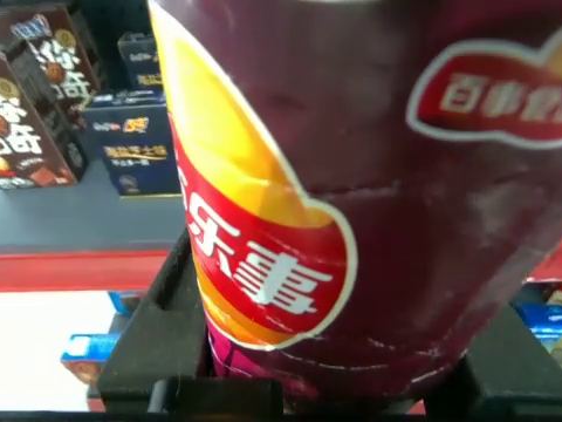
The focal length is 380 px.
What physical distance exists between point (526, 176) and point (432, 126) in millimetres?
14

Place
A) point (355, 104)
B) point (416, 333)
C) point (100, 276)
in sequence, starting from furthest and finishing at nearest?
point (100, 276)
point (416, 333)
point (355, 104)

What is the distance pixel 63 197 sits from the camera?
0.417m

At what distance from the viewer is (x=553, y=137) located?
40 millimetres

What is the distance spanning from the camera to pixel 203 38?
3.8cm

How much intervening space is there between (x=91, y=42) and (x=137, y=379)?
1.642ft

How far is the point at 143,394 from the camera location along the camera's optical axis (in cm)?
6.7

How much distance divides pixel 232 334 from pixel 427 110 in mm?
50

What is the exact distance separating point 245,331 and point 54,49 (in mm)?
491

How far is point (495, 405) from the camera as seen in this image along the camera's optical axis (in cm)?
6.9

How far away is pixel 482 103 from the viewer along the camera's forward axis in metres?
0.037

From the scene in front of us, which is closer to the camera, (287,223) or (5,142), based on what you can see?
(287,223)

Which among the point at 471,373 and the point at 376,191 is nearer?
the point at 376,191

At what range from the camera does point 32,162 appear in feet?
1.340

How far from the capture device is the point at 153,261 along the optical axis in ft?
1.186

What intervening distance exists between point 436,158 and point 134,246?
0.362m

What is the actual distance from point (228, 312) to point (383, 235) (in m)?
0.031

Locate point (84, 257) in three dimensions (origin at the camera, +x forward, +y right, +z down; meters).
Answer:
(0.364, -0.188, 0.044)

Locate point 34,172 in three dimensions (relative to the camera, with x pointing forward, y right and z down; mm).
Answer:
(418, -272, -42)

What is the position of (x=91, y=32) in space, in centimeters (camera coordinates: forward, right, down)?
(47.0, -23.3, -22.1)

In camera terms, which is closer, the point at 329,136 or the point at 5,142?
the point at 329,136

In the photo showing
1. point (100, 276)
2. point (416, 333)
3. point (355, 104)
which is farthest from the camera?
point (100, 276)

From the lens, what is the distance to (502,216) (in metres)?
0.046
